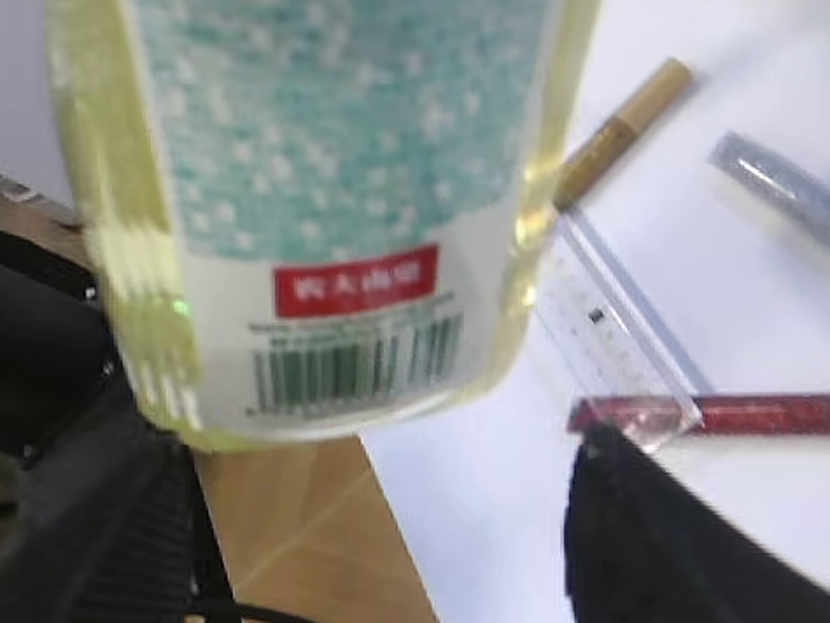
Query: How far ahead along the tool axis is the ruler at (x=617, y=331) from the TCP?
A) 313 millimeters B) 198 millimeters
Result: B)
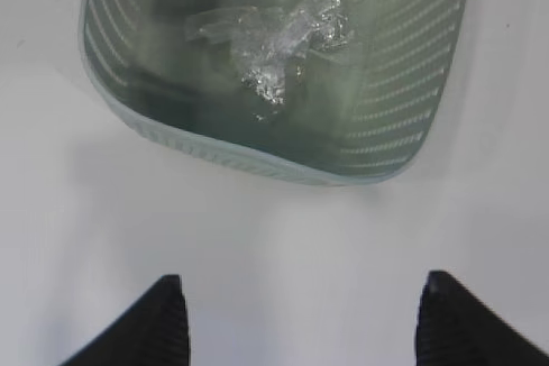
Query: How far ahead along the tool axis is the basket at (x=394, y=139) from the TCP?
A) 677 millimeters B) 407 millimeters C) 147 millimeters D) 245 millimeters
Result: C)
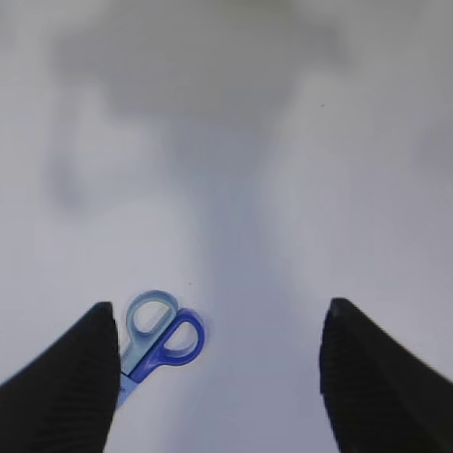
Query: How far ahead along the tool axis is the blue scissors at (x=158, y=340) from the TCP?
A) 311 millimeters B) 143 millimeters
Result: B)
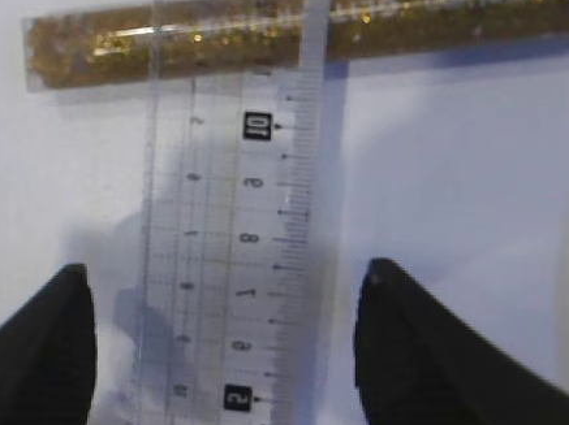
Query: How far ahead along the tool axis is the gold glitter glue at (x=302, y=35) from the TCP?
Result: 9 millimeters.
